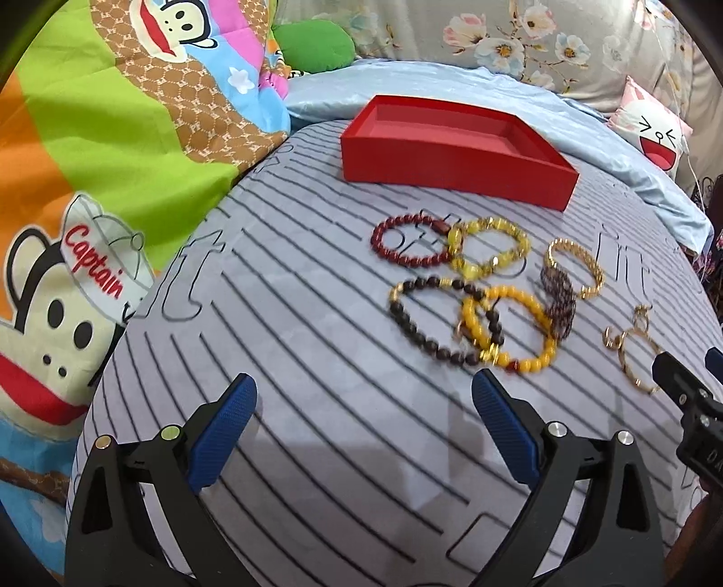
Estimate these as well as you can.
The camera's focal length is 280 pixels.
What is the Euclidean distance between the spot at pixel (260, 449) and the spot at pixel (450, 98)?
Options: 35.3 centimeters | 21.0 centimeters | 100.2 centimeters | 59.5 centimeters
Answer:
59.5 centimeters
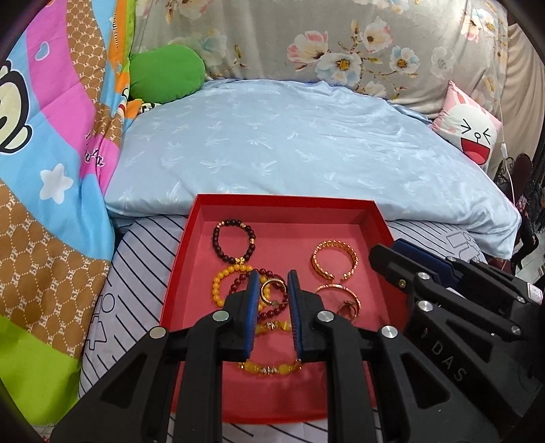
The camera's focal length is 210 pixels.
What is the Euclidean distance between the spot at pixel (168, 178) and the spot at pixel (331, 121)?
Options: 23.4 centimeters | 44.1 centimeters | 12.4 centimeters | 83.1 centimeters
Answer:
44.1 centimeters
